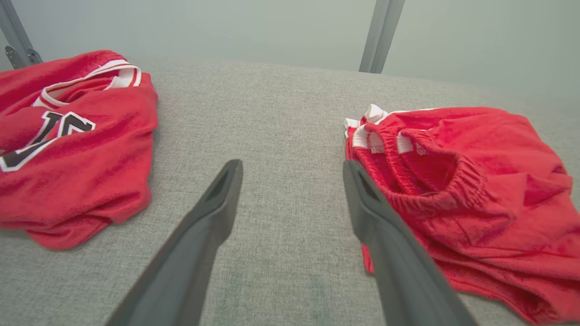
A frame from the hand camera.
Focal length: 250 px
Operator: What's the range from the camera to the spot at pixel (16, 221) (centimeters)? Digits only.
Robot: 13.8
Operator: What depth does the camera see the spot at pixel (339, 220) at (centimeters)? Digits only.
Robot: 17.9
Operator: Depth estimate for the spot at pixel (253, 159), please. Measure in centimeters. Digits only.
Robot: 21.4
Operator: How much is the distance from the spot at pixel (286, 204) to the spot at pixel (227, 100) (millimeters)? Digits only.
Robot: 155
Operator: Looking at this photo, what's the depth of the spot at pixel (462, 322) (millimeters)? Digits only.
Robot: 52
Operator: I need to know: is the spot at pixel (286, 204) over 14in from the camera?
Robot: No.
